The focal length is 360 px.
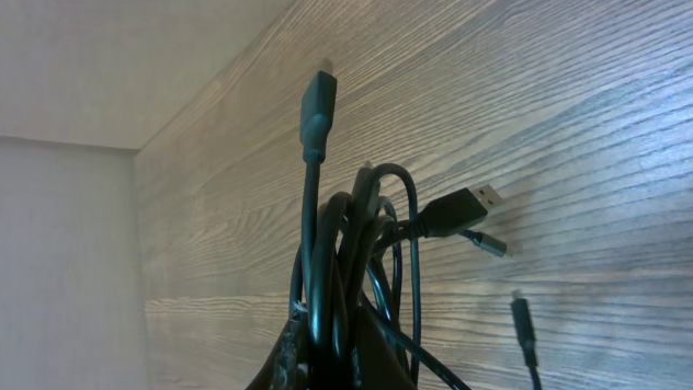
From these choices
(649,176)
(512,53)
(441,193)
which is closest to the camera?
(649,176)

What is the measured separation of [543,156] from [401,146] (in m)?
0.13

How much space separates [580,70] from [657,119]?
0.06 m

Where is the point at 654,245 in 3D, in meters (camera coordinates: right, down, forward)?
(0.193, 0.032, 0.223)

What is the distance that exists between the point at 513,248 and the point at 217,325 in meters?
0.53

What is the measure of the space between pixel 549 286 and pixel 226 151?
50.2 cm

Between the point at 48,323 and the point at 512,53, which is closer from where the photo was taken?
the point at 512,53

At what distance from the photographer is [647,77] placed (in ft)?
0.74

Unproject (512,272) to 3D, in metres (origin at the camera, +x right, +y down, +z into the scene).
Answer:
(0.131, 0.061, 0.281)

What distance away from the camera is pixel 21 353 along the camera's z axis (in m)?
0.72

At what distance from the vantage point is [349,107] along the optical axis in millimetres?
401

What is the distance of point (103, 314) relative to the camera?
2.747ft

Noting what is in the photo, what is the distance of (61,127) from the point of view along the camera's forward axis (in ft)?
2.38

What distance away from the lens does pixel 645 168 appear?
22.5 centimetres

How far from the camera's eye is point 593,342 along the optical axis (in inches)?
9.64

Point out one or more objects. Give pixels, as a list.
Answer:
- silver-tipped plug (472, 204)
- cords (348, 250)

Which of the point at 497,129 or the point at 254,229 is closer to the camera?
the point at 497,129

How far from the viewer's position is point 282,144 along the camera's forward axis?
486 mm
